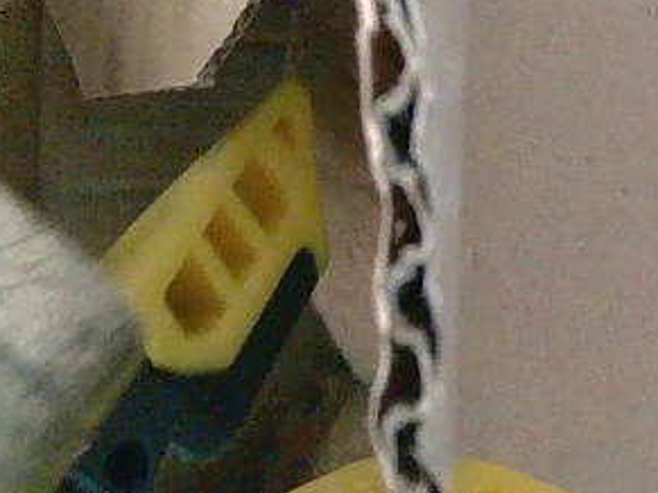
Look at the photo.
**How far is pixel column 317, row 222 from me, looking through this camera (centimeters)? Format: JSON**
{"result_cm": 15.2}

**Which one's nearer, pixel column 44, row 175 or pixel column 591, row 227? Format: JSON**
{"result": "pixel column 591, row 227"}

**When you look at this picture and think about how far things are from the camera, which would you say is nearer, pixel column 498, row 265 or pixel column 428, row 340? Format: JSON**
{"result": "pixel column 428, row 340"}

**Who's closer to the camera, pixel column 500, row 313 or pixel column 423, row 446? Format: JSON**
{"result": "pixel column 423, row 446"}

